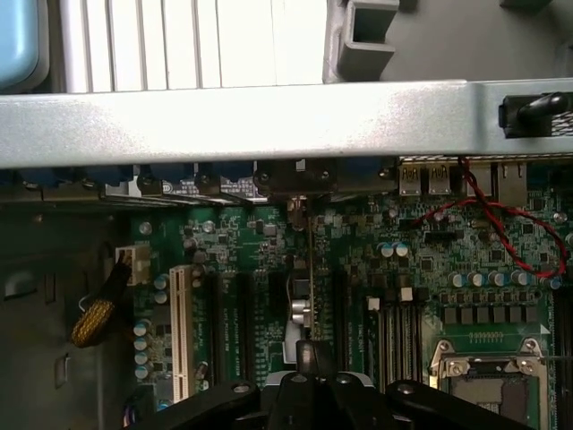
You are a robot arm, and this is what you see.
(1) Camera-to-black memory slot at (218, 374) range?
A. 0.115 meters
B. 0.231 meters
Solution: B.
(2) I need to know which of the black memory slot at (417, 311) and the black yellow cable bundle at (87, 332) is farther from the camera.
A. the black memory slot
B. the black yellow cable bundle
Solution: A.
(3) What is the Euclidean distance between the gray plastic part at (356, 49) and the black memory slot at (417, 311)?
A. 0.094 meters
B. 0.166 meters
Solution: B.
